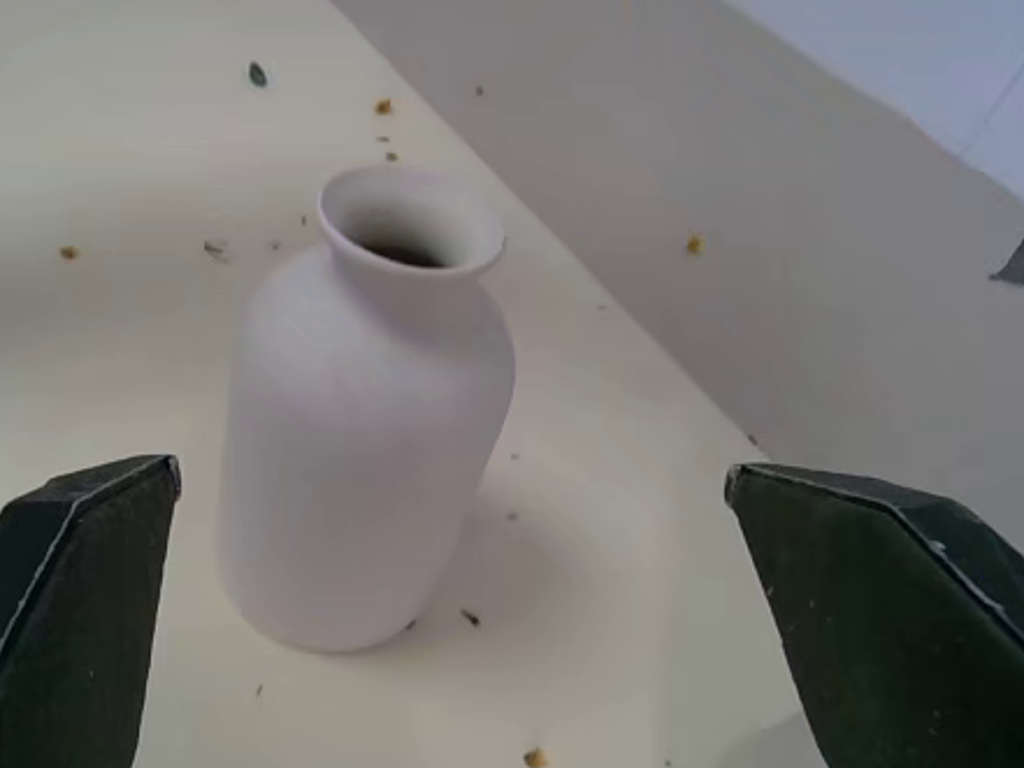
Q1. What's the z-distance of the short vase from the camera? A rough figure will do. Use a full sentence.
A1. In camera coordinates, the short vase has a depth of 9 in.

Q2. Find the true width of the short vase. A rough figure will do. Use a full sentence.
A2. The true width of the short vase is 3 in.

